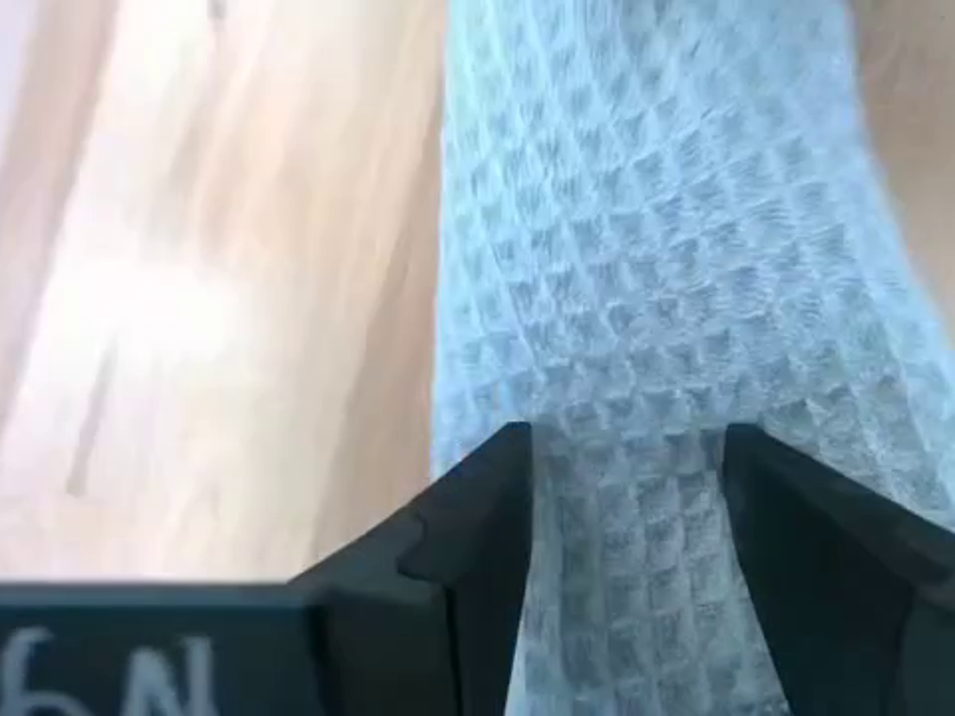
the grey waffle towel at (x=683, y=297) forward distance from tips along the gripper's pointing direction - 1.9 centimetres
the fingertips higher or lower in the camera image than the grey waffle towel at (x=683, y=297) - lower
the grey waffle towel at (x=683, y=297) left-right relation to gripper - right
